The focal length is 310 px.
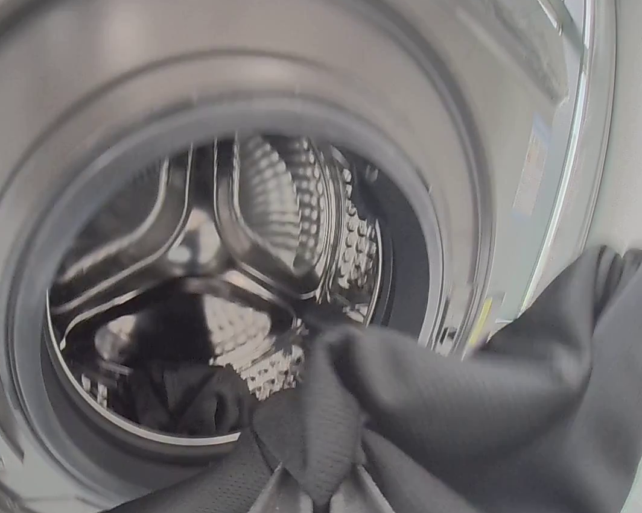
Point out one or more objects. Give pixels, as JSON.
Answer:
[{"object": "cloth", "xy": [483, 426]}]

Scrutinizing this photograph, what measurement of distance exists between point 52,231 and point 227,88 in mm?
100

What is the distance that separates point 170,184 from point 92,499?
13.82 inches

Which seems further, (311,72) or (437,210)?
(437,210)

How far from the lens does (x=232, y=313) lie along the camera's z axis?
50.3cm

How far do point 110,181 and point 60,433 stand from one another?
0.14 meters

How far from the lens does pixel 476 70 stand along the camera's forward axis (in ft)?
0.67

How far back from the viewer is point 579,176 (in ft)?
5.44

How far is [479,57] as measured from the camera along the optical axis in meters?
0.20

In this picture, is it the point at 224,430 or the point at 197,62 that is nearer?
the point at 197,62

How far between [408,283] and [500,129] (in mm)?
159

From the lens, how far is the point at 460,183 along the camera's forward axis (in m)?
0.24

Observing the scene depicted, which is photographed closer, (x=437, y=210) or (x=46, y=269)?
(x=46, y=269)

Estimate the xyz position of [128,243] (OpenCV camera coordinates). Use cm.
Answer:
(-25.4, -2.1, 37.4)

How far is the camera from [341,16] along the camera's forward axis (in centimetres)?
15.1

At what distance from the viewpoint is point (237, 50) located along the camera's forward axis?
0.436ft

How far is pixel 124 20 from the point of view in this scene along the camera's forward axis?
10.2cm

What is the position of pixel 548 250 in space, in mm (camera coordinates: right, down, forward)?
(1499, -65, 1812)
